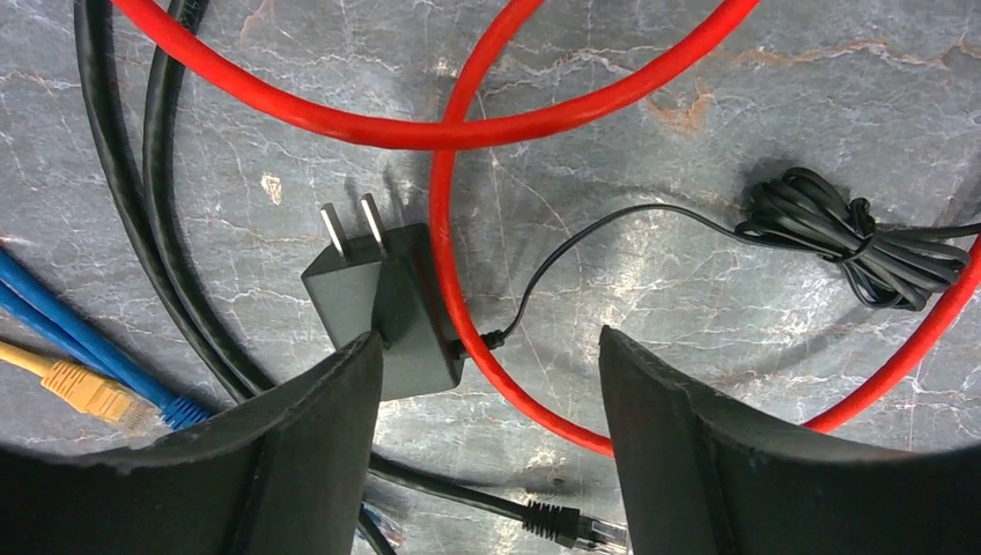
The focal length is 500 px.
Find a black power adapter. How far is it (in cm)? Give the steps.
Location: (369, 278)
Edges: (319, 316), (436, 283)
Apparent size = sqrt((436 - 319)^2 + (316 - 283)^2) = 122 px
Actual size ≈ 3.6 cm
Depth = focal length * actual size / apparent size = 500 * 3.6 / 122 = 14.8 cm
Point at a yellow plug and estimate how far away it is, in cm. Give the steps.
Location: (87, 390)
Edges: (66, 401), (83, 367)
Apparent size = sqrt((83 - 66)^2 + (401 - 367)^2) = 38 px
Actual size ≈ 1.3 cm
Depth = focal length * actual size / apparent size = 500 * 1.3 / 38 = 17.1 cm
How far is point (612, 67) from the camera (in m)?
0.14
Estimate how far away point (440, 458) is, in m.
0.21
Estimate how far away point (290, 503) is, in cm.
8.1
